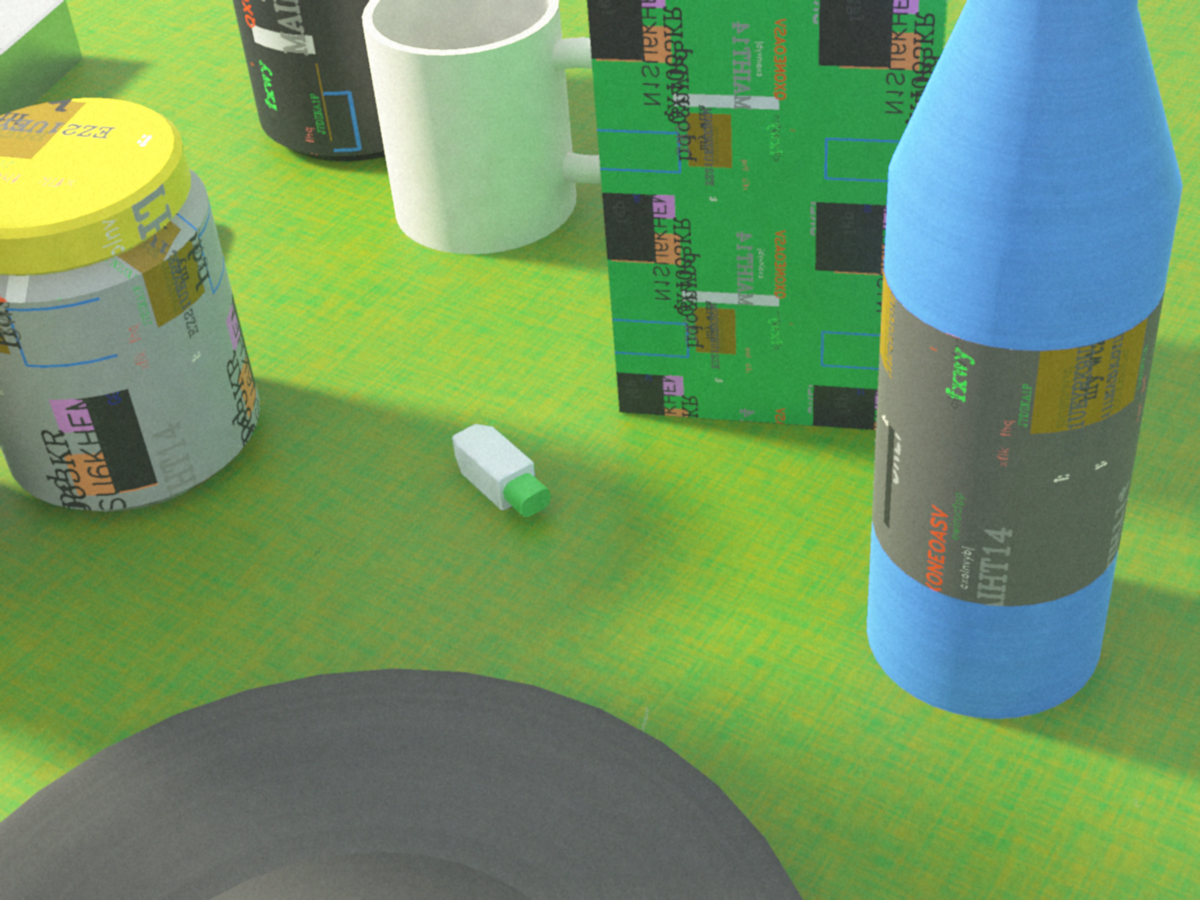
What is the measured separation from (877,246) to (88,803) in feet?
0.820

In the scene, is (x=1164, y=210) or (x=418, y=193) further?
(x=418, y=193)

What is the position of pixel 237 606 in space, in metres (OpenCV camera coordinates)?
(-0.101, 0.043, 0.474)

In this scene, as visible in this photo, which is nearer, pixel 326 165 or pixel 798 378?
pixel 798 378

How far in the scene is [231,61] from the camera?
0.724m

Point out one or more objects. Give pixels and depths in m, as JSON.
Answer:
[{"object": "plug", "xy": [499, 470], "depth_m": 0.491}, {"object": "jar", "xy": [113, 311], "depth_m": 0.459}]

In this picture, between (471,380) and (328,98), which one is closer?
(471,380)

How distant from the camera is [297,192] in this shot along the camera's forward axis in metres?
0.639

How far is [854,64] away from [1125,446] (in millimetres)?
123

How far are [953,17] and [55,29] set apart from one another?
0.374 metres

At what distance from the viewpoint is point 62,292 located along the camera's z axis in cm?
45.2

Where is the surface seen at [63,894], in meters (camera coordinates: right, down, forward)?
(-0.122, 0.101, 0.390)

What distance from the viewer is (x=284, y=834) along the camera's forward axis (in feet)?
1.329

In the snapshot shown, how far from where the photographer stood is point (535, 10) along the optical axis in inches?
23.43

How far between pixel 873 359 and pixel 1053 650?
11.5 cm

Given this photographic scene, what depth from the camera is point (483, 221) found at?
591 mm

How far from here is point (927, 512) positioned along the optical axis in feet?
1.285

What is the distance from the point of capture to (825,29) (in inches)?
16.94
